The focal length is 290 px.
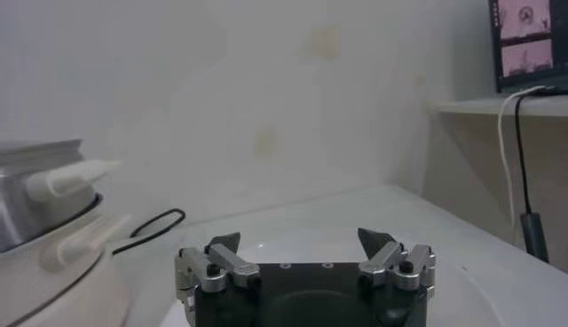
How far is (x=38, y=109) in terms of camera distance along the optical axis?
548 mm

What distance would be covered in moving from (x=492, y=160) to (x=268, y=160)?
0.553m

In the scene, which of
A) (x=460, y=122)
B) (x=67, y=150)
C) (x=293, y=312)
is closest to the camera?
(x=293, y=312)

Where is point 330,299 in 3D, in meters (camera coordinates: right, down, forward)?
(0.020, 0.059, 0.132)

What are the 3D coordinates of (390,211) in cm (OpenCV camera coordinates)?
(18.9, 7.7, 53.3)

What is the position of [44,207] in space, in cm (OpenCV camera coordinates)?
(-21.7, 3.5, 26.0)

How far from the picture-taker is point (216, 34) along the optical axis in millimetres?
559

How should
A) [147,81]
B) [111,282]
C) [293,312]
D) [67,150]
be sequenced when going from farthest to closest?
[147,81]
[111,282]
[67,150]
[293,312]

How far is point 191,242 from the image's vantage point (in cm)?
54.0

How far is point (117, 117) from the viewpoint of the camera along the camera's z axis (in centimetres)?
57.0

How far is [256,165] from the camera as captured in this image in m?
0.625

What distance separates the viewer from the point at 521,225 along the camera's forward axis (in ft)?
1.546

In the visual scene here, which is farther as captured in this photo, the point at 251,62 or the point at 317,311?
the point at 251,62

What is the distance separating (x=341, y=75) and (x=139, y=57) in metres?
0.398

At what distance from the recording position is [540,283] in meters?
0.301

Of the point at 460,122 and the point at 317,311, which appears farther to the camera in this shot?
the point at 460,122

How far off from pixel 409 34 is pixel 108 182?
0.698m

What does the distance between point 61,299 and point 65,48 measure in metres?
0.470

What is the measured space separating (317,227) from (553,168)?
0.535 meters

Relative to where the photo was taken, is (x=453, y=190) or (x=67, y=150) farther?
(x=453, y=190)

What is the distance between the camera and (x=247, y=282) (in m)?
0.141

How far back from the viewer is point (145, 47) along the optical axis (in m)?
0.548

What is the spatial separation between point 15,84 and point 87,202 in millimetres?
395
